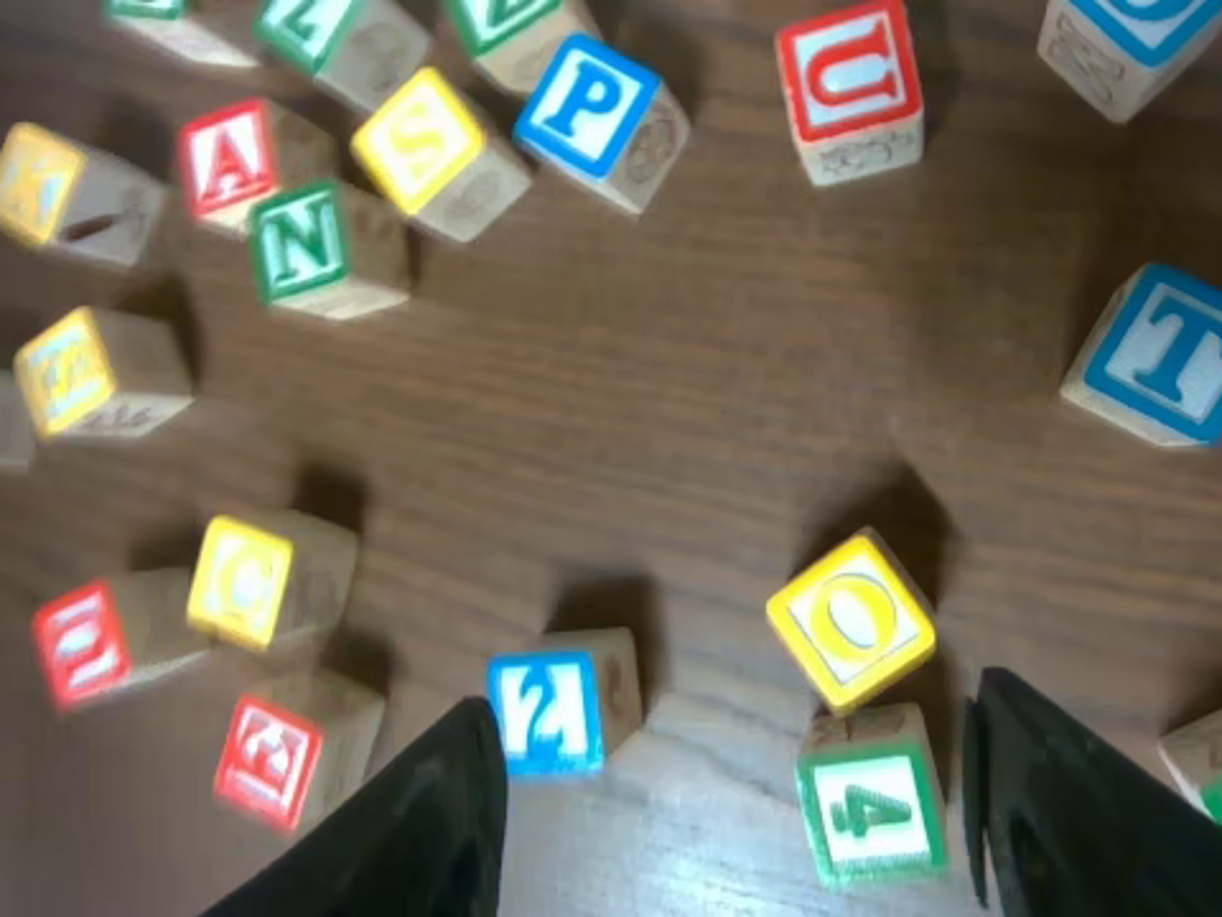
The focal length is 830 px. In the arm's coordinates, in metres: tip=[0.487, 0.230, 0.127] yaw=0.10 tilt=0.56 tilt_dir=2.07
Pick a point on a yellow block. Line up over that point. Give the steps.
Yellow block: pixel (854, 625)
Where the gripper would land: (817, 641)
Gap right in the image: about 0.008 m
Gap up in the image: about 0.003 m
Image right, in the arm's axes = (cos(yaw), sin(yaw)) = (cos(0.10), sin(0.10)) = (0.995, 0.100)
Image up, in the arm's axes = (-sin(yaw), cos(yaw)) = (-0.100, 0.995)
Move = gap right * image right + gap up * image up = 0.008 * (0.995, 0.100) + 0.003 * (-0.100, 0.995) = (0.008, 0.004) m
Goal = tip + move = (0.487, 0.230) + (0.008, 0.004) = (0.495, 0.234) m
Distance to move = sqrt(0.008^2 + 0.004^2) = 0.009 m
Lined up to begin with (within 0.02 m)? 0.009 < 0.02, so yes
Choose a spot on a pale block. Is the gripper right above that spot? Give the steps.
Pale block: pixel (304, 727)
Where the gripper would land: (817, 641)
Gap right in the image: about -0.143 m
Gap up in the image: about -0.029 m
Image right, in the arm's axes = (cos(yaw), sin(yaw)) = (cos(0.10), sin(0.10)) = (0.995, 0.100)
Image up, in the arm's axes = (-sin(yaw), cos(yaw)) = (-0.100, 0.995)
Move = gap right * image right + gap up * image up = -0.143 * (0.995, 0.100) + (-0.029) * (-0.100, 0.995) = (-0.139, -0.043) m
Goal = tip + move = (0.487, 0.230) + (-0.139, -0.043) = (0.348, 0.187) m
Distance to move = sqrt((-0.139)^2 + (-0.043)^2) = 0.145 m
Lined up (within 0.02 m)? 0.145 >= 0.02, so no
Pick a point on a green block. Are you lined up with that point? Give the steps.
Green block: pixel (869, 801)
Where the gripper would land: (817, 641)
Gap right in the image: about 0.011 m
Gap up in the image: about -0.036 m
Image right, in the arm's axes = (cos(yaw), sin(yaw)) = (cos(0.10), sin(0.10)) = (0.995, 0.100)
Image up, in the arm's axes = (-sin(yaw), cos(yaw)) = (-0.100, 0.995)
Move = gap right * image right + gap up * image up = 0.011 * (0.995, 0.100) + (-0.036) * (-0.100, 0.995) = (0.015, -0.035) m
Goal = tip + move = (0.487, 0.230) + (0.015, -0.035) = (0.502, 0.195) m
Distance to move = sqrt(0.015^2 + (-0.035)^2) = 0.038 m
Lined up (within 0.02 m)? 0.038 >= 0.02, so no
